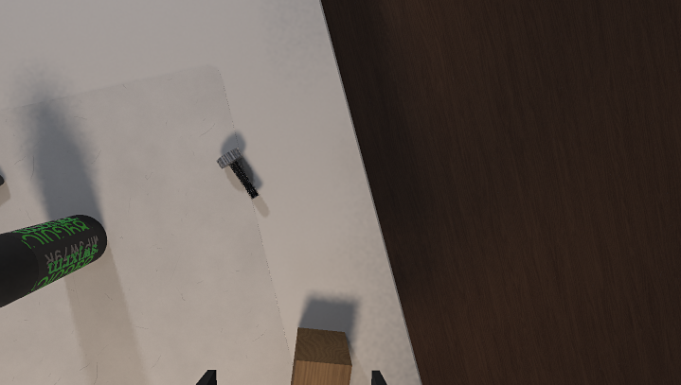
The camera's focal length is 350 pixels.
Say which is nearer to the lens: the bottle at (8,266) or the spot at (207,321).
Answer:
bottle at (8,266)
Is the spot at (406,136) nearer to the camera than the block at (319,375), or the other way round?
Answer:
block at (319,375)
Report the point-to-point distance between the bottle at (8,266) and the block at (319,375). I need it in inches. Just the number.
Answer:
9.7
